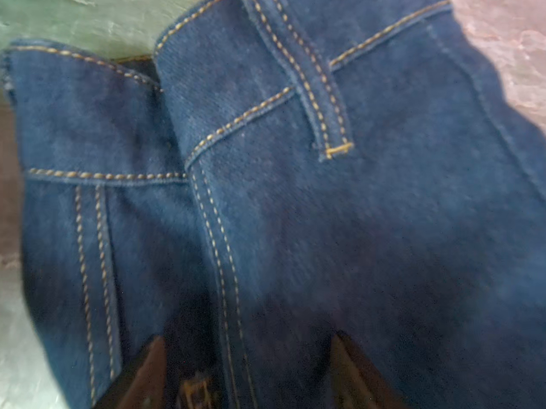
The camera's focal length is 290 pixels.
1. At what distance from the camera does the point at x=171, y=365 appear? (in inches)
3.8 in
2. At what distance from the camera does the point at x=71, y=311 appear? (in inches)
3.4 in
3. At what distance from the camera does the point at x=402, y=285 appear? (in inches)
4.0 in
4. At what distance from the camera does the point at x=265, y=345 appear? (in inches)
3.6 in
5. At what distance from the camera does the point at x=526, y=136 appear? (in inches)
4.2 in
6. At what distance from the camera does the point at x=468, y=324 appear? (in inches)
4.1 in
